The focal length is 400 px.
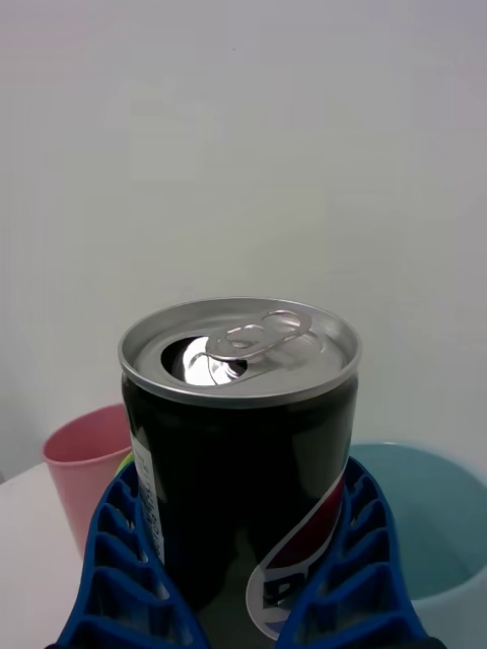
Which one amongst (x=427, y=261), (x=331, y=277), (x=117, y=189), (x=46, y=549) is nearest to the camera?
(x=427, y=261)

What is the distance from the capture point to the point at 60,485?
0.45 m

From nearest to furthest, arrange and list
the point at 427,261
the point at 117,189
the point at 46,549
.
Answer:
the point at 427,261 → the point at 117,189 → the point at 46,549

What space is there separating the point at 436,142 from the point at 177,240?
27.7cm

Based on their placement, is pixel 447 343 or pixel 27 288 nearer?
pixel 447 343

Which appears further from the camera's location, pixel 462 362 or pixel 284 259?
pixel 284 259

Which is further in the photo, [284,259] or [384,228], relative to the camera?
[284,259]

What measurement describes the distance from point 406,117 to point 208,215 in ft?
0.67

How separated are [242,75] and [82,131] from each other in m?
0.26

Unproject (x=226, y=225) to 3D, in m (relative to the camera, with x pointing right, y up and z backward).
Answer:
(-0.013, 0.105, -0.409)

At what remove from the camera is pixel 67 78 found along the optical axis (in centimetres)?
50.6

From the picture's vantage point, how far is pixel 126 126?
46.6 cm

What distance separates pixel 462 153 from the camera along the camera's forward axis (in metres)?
0.28

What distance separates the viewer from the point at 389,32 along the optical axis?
11.38 inches

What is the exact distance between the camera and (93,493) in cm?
43.1

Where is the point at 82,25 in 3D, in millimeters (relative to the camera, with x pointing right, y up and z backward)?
(-186, 360, -469)

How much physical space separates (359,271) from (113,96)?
1.184ft

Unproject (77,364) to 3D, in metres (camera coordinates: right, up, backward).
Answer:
(-0.284, -0.065, -0.700)

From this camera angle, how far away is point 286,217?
1.203 feet

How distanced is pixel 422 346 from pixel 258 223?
186mm

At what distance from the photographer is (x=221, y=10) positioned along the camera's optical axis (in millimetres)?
361

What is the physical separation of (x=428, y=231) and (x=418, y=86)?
0.343ft

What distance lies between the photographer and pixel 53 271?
2.150ft
